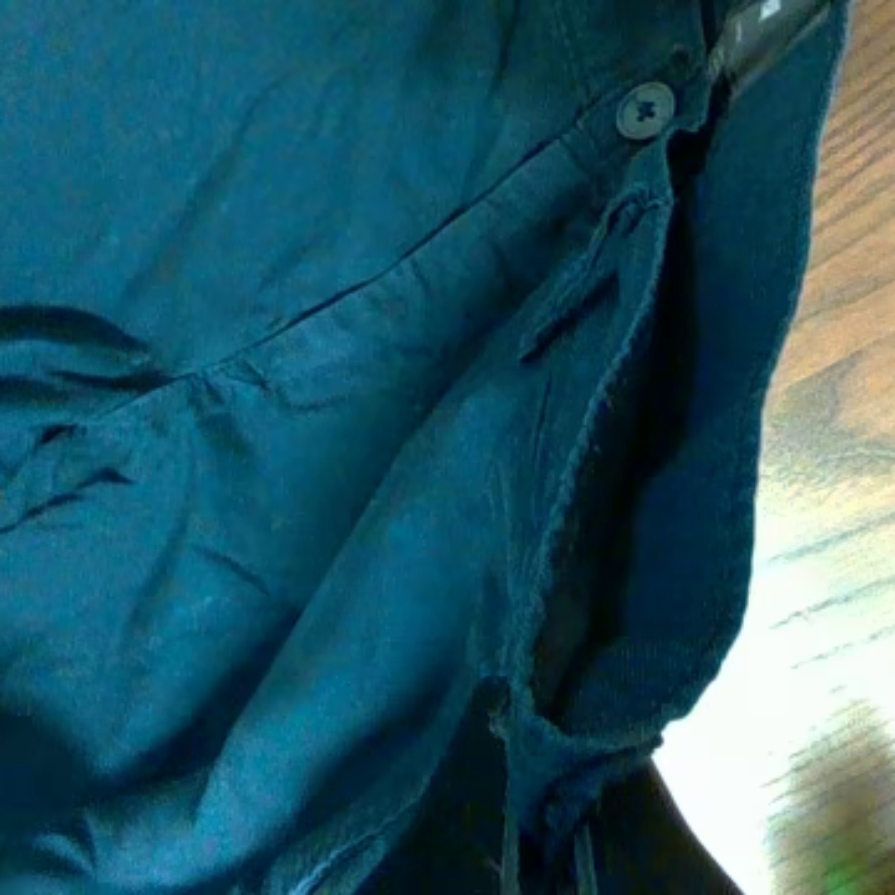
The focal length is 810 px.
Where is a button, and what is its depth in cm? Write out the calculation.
Location: (645, 113)
Edge pixels: (622, 135), (668, 89)
Span in pixels = sqrt((668 - 622)^2 + (135 - 89)^2) = 65 px
True span: about 2.0 cm
Distance from the camera = focal length * true span / span in pixels = 810 * 2.0 / 65 = 24.9 cm
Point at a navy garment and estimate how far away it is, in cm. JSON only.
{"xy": [254, 274], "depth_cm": 29.4}
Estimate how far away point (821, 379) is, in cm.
26.5
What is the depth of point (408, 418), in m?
0.296
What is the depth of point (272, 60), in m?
0.278
